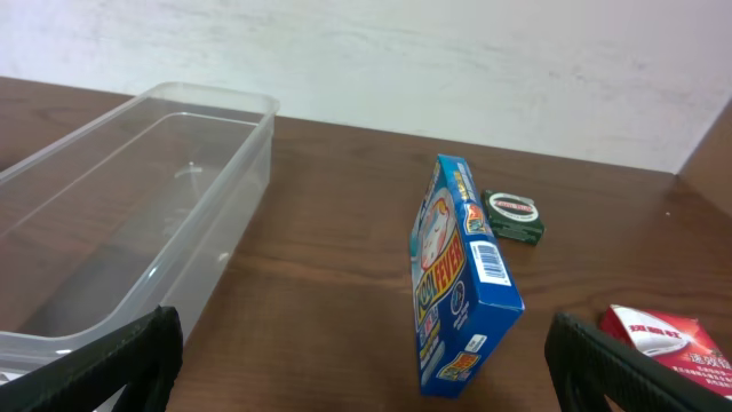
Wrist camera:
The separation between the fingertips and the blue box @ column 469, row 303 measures 13.3 cm.
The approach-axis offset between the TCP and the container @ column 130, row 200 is 25.0 cm.
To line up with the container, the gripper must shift left.
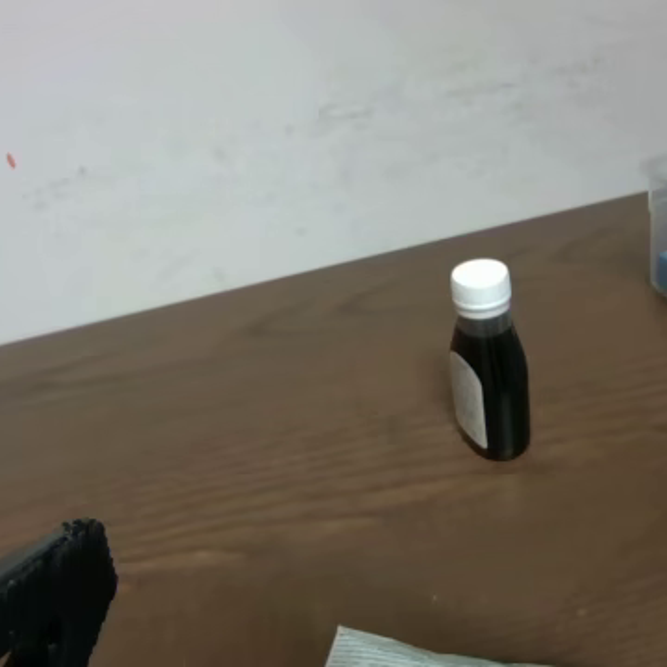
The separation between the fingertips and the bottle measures 23.1 cm.
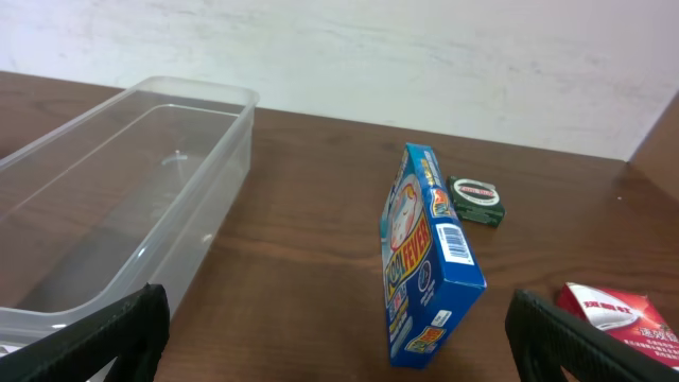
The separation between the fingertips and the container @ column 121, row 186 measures 34.4 cm.
